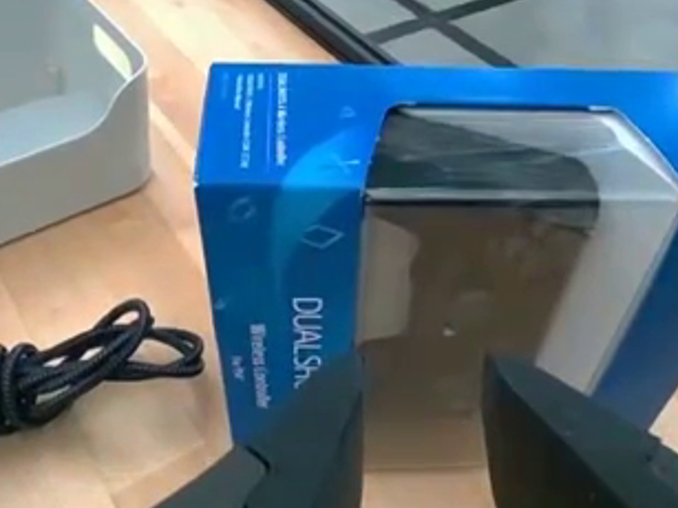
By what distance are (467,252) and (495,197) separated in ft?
0.081

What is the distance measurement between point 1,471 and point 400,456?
7.10 inches

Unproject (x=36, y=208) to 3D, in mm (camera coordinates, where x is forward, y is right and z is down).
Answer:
(411, -172, -26)

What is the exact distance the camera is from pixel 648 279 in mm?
239

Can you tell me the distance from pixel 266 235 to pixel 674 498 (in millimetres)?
160

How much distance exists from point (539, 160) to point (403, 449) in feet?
0.519

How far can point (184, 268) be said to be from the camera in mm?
412

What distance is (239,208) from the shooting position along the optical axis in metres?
0.205

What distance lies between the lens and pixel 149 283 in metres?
0.403

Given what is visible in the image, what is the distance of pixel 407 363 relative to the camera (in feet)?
0.910

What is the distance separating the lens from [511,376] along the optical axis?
95mm

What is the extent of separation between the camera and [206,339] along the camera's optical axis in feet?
1.241

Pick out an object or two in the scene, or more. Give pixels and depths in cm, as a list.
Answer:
- blue box (281, 210): 20.6 cm

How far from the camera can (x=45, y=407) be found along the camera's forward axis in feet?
1.050

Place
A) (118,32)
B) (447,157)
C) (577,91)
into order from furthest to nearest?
(118,32), (577,91), (447,157)

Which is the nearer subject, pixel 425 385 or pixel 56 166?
pixel 425 385

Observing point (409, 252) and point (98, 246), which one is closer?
point (409, 252)

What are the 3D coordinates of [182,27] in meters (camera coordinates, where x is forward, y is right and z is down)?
(0.604, -0.130, -0.188)
